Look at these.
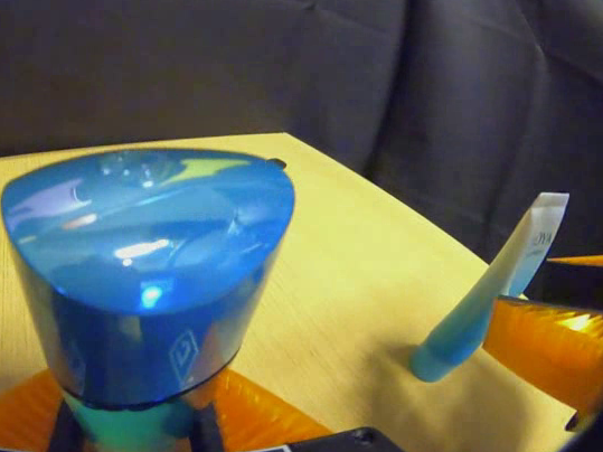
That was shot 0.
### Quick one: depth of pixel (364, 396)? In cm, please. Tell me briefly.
Somewhere near 17.5 centimeters.

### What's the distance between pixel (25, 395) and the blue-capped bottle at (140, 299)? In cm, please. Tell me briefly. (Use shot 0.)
Approximately 8.9 centimeters.

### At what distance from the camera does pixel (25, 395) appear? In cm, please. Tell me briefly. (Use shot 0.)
It's roughly 8.1 centimeters from the lens.

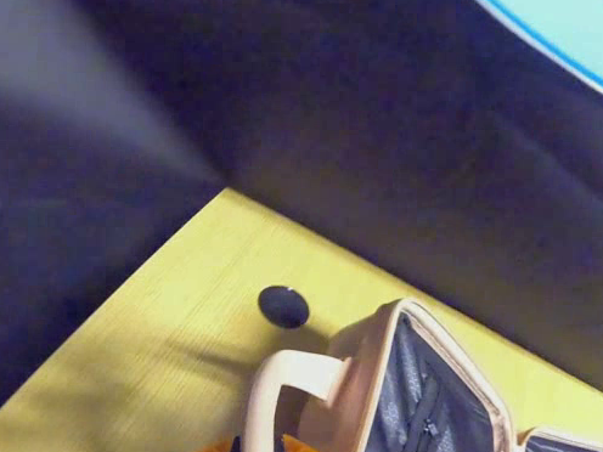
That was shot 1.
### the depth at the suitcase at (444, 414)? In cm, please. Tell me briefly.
24.3 centimeters from the camera.

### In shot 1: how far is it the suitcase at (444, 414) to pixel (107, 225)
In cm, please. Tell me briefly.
41.4 centimeters

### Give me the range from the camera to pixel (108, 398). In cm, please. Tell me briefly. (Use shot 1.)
Looks like 24.3 centimeters.

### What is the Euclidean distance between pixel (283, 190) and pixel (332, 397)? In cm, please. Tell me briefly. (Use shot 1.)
It's about 25.6 centimeters.

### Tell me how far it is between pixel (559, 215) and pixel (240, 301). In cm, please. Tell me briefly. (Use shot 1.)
29.9 centimeters or so.

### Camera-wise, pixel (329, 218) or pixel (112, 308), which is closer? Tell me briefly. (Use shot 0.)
Should be pixel (112, 308).

